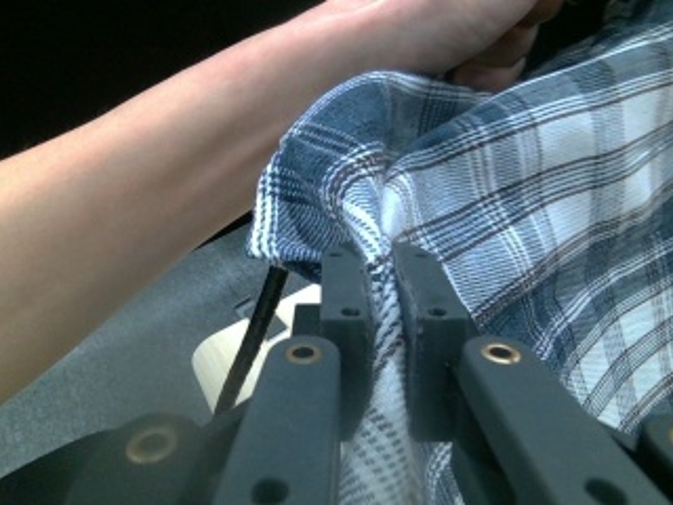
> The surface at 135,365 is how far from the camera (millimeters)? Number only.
1303
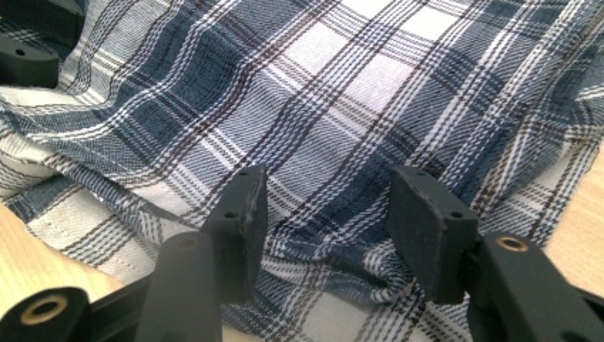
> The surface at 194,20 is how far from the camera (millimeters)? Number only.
168
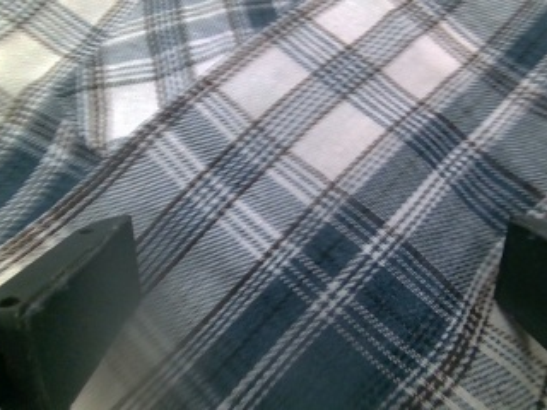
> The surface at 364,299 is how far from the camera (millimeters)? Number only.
104
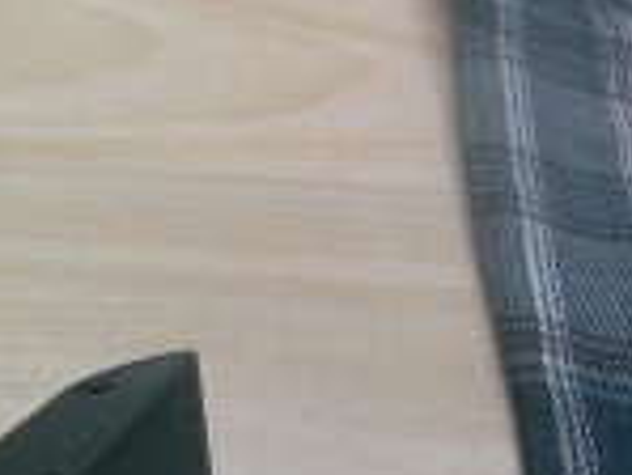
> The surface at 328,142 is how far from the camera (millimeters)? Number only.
189
